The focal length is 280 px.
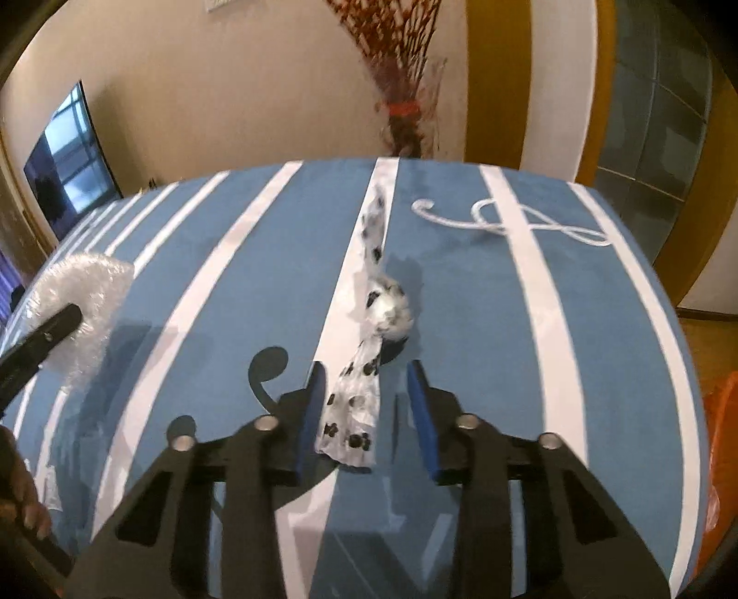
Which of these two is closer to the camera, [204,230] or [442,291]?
[442,291]

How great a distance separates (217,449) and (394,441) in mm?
84

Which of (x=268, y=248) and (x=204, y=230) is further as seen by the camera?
(x=204, y=230)

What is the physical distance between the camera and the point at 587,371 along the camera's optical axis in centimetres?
13.1

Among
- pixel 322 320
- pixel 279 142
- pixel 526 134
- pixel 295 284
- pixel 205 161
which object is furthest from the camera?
pixel 205 161

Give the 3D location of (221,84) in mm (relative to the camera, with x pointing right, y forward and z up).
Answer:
(-427, 562, 634)

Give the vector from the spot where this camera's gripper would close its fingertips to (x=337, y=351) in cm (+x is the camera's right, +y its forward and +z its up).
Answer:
(-1.8, 3.1, 0.7)

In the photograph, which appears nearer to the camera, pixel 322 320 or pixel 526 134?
pixel 322 320

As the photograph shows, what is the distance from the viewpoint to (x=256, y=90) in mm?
586

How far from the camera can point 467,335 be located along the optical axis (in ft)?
0.521

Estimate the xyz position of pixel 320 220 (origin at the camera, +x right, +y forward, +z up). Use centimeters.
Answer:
(-4.2, 24.8, 7.3)

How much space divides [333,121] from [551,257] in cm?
68.7

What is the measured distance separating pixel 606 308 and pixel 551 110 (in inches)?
26.39

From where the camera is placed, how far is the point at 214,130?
2.249 ft

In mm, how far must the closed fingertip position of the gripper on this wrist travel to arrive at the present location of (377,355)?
11

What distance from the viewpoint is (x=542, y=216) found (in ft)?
0.765

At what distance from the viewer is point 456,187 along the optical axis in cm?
27.3

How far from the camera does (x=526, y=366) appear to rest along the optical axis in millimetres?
141

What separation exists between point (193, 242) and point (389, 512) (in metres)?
0.293

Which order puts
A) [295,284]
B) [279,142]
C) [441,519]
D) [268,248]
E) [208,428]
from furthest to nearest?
[279,142] > [268,248] > [295,284] > [208,428] > [441,519]

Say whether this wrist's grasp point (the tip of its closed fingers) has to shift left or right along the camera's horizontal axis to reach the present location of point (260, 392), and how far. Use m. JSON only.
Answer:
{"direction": "left", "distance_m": 0.061}

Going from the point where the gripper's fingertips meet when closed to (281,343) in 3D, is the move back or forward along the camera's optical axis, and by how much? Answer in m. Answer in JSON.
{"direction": "forward", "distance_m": 0.037}

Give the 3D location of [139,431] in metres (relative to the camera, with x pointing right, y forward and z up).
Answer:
(-0.149, 0.125, -0.086)

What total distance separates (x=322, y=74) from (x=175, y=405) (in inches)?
30.14

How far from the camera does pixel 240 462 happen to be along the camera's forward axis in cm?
5.8

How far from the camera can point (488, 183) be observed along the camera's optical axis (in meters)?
0.278

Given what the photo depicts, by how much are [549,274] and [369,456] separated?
18.0 cm
